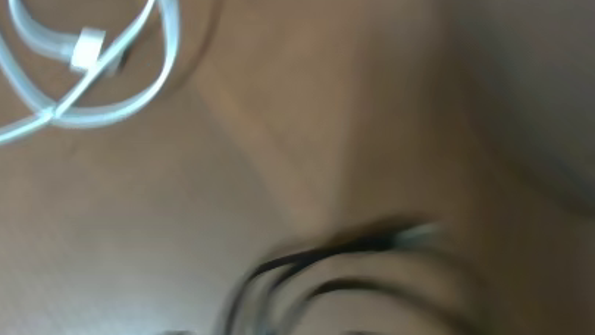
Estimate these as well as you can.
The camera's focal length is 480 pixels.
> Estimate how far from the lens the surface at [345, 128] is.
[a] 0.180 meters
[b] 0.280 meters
b
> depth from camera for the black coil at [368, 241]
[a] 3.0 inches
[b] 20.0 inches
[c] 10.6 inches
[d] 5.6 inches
c
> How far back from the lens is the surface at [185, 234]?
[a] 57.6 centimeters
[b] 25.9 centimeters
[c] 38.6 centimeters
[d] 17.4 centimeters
b
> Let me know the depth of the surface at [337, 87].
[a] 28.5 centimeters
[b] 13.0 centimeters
a
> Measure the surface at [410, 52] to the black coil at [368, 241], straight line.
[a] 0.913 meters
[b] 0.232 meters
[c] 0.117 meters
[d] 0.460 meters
c
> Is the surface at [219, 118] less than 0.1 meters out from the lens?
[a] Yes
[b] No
b
